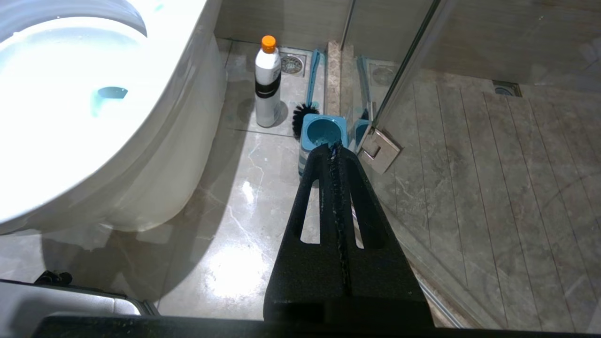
Give me the range from the camera to point column 202, row 297. Tell me briefly.
Depth: 0.646 meters.
Which has the larger depth value, point column 263, row 185 or point column 14, row 101? Answer in a sentence.
It would be point column 263, row 185.
Let me know the depth of point column 302, row 62. Tell me briefly.
0.987 meters from the camera.
I'd like to know the distance between point column 117, row 230 and point column 14, row 101. Tell me briefly.
Roughly 0.327 meters in a straight line.
what is distance between point column 263, row 185 and point column 197, row 282
Tell me briefly.
Around 0.279 meters, point to point.
Straight-line distance, point column 202, row 297 to point column 302, row 62? Tell me briefly.
Roughly 0.745 meters in a straight line.
Range to point column 216, row 273? Answer in a sentence.
The camera is 0.674 meters from point column 216, row 273.
